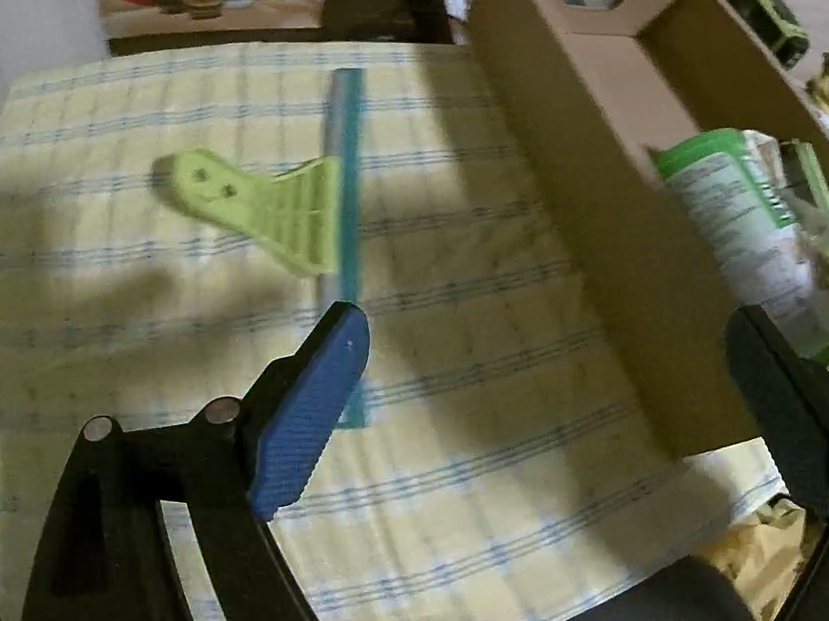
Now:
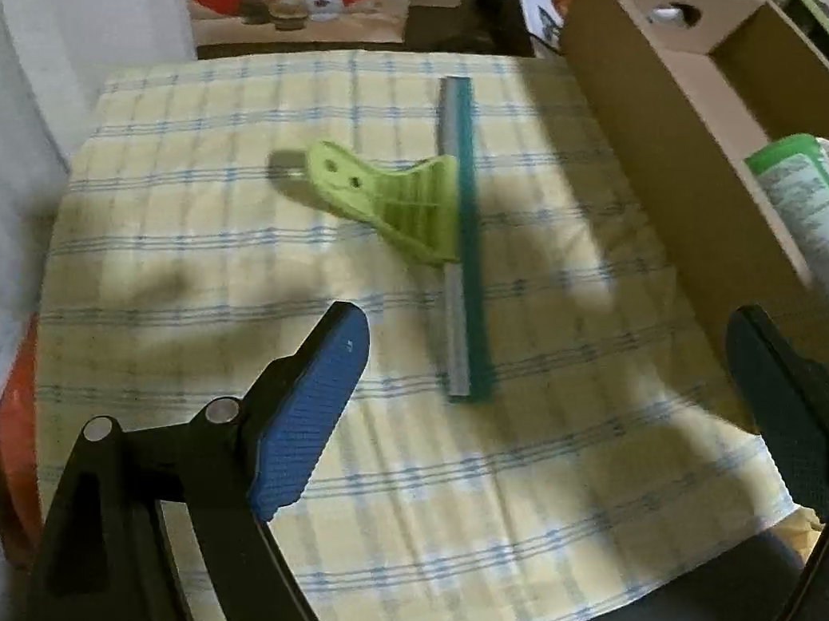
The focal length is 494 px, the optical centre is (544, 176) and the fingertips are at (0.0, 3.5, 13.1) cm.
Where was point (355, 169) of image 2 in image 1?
[229, 177]
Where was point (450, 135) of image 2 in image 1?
[337, 133]
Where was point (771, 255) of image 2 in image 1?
[686, 264]
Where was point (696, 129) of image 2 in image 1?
[599, 124]
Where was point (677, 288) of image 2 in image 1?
[583, 298]
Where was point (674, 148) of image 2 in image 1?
[576, 146]
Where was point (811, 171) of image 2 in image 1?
[732, 171]
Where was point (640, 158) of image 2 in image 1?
[547, 153]
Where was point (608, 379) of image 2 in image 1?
[503, 402]
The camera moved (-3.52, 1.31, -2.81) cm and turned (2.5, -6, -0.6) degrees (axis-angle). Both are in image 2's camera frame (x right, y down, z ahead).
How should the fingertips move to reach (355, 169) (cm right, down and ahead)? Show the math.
Match in image 1: (229, 177)
Lens distortion: too large to triangulate
Depth ≈ 27.1 cm
Right of the camera ≈ -10.9 cm
Down from the camera ≈ -0.4 cm
Offset = (right, down, depth) − fingertips = (-10.9, -0.4, 27.1) − (0.0, 3.5, 13.1) = (-10.9, -3.9, 14.0) cm
If I closed now, would that point be between the fingertips? no
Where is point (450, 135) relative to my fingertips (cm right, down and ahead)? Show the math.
Match in image 1: (337, 133)
Lens distortion: too large to triangulate
Depth ≈ 33.2 cm
Right of the camera = (x − centre x) × depth ÷ focal length = (450 − 544) × 33.2 ÷ 494 = -6.3 cm
Down from the camera = (y − centre y) × depth ÷ focal length = (135 − 176) × 33.2 ÷ 494 = -2.8 cm
Offset = (right, down, depth) − fingertips = (-6.3, -2.8, 33.2) − (0.0, 3.5, 13.1) = (-6.3, -6.3, 20.1) cm
If I closed now, would that point be between the fingertips? no
